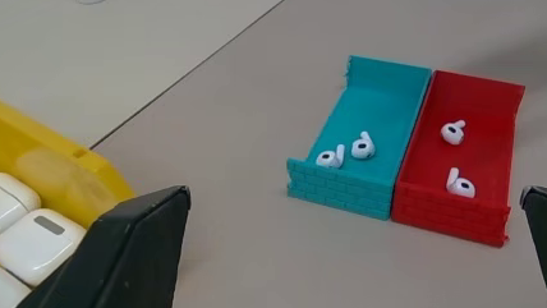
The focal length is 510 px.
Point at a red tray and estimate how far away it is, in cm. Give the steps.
Position in the image: (482, 101)
Opposite edges: (409, 146), (510, 166)
Apparent size = √((510 - 409)² + (166 - 146)²) = 103 px
Actual size ≈ 7.1 cm
Depth = focal length × actual size / apparent size = 510 × 7.1 / 103 = 35.2 cm
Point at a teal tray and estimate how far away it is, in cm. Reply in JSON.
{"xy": [380, 101], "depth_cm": 41.0}
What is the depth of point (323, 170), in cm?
31.5
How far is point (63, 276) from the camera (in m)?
0.07
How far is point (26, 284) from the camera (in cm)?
27.5
